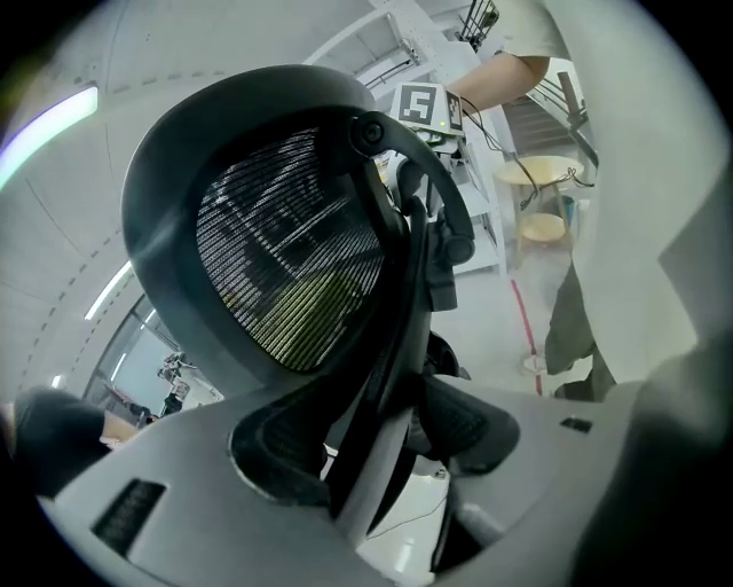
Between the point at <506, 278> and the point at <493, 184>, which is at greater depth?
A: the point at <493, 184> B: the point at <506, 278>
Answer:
B
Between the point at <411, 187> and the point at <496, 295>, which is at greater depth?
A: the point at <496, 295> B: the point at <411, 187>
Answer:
A
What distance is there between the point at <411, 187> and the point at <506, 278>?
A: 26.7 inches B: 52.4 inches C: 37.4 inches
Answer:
B
